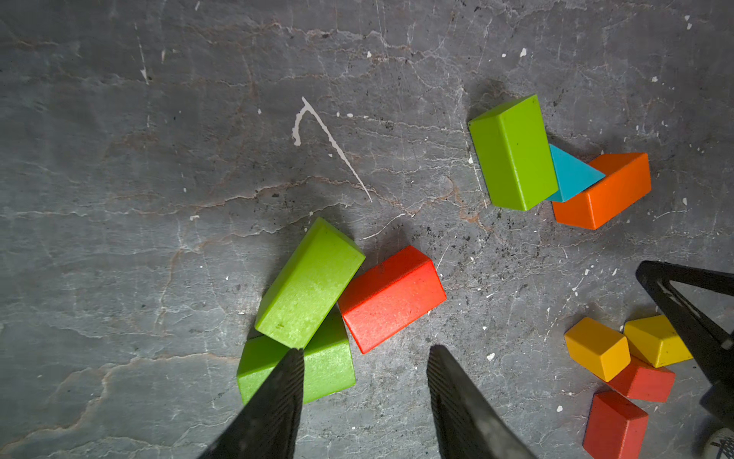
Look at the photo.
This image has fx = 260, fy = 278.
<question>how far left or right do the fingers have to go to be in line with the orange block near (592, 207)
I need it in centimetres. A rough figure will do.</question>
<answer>16 to the right</answer>
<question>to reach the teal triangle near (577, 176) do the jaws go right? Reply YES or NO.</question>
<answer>YES</answer>
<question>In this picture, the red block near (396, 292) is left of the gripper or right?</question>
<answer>right</answer>
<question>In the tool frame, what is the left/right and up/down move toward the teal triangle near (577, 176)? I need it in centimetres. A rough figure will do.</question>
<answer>14 to the right and 4 up</answer>
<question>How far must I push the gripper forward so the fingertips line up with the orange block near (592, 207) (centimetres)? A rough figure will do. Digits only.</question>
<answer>10</answer>
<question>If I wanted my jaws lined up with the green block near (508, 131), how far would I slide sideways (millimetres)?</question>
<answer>82 to the right</answer>
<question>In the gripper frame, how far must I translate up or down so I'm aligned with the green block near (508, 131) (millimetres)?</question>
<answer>65 up</answer>
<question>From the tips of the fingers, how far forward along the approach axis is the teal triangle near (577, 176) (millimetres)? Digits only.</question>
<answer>101</answer>
